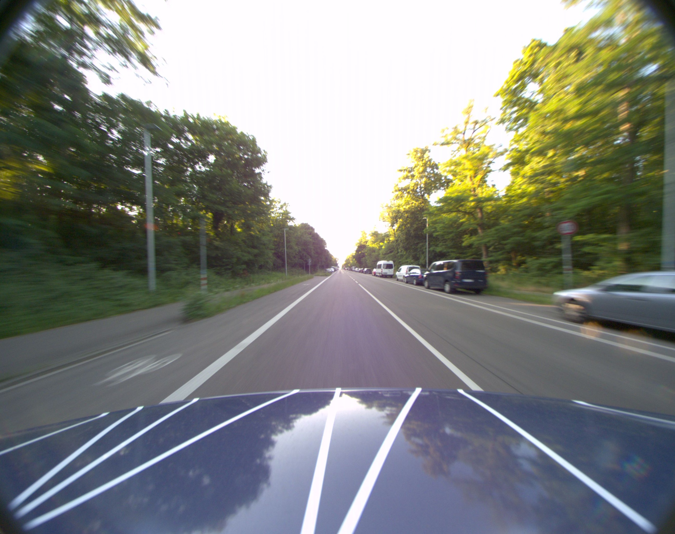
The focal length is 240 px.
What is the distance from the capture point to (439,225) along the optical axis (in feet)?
99.0

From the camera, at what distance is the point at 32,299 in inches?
284

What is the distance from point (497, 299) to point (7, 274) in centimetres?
1985

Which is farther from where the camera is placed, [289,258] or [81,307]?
[289,258]

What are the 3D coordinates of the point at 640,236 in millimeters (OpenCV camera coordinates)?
(13820, -1519, 10846)

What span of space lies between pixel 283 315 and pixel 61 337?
587 cm

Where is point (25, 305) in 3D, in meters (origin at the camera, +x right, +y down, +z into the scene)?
(-8.95, 1.04, 6.78)

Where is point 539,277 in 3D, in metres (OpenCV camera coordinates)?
(14.14, 0.52, 16.68)

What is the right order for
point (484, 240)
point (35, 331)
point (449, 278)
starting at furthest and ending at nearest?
point (484, 240)
point (449, 278)
point (35, 331)

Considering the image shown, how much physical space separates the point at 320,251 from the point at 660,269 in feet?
202

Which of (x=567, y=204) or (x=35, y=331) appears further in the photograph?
(x=567, y=204)

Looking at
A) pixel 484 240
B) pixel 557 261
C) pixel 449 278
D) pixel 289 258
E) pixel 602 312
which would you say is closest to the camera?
pixel 602 312

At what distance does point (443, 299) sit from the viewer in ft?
40.0

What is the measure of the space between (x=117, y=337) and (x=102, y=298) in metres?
4.28

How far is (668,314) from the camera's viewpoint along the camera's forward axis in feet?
15.1

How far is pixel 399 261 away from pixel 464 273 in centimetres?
4016

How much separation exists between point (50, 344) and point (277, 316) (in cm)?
549

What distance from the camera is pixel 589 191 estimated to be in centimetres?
1147

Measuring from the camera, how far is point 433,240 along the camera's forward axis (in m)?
35.6

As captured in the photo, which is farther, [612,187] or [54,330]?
[612,187]

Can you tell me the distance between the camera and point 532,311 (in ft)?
28.8

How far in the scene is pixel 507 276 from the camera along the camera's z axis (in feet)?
68.6

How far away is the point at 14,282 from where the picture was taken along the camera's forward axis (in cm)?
754
